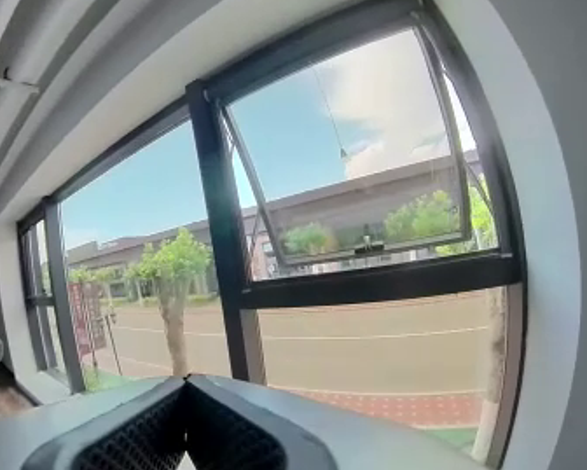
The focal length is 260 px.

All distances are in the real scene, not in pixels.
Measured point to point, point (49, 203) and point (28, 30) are 147.9 cm apart.
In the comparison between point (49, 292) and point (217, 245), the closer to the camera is point (217, 245).
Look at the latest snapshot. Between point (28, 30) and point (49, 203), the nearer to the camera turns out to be point (28, 30).
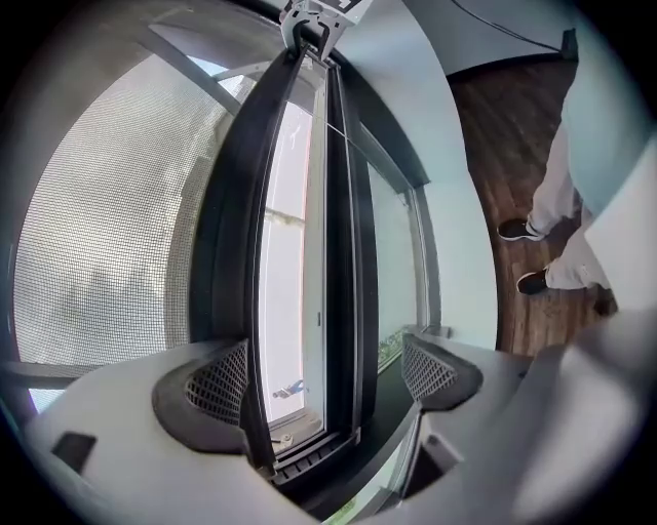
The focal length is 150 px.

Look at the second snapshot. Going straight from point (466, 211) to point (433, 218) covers 19.0 cm.
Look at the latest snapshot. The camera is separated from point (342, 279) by 17.2 cm.
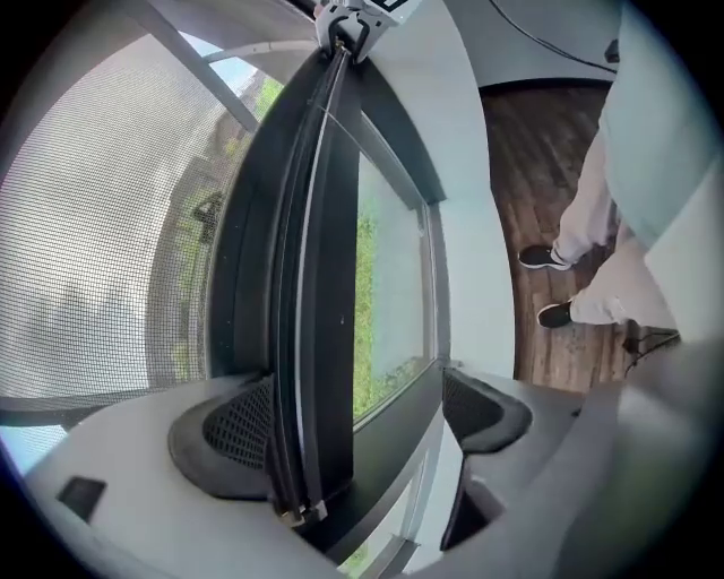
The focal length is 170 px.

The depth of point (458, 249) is 77.7 cm.
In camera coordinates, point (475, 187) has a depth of 71.3 cm.
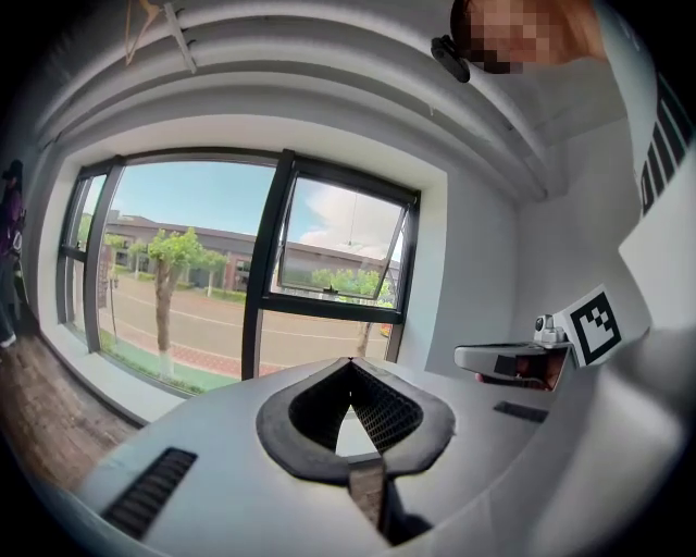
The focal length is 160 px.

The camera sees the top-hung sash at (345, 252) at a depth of 115.9 cm.
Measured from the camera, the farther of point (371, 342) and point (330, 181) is point (371, 342).
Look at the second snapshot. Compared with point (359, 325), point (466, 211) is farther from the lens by 49.9 cm.
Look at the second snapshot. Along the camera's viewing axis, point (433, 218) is 78.2 cm out.
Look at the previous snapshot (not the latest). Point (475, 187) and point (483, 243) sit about 30.9 cm from each other.
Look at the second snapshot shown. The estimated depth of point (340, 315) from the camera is 16.7 cm.
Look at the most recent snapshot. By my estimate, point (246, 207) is 86.0 cm from the camera.
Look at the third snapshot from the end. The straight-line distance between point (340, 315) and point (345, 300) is 1.7 cm.
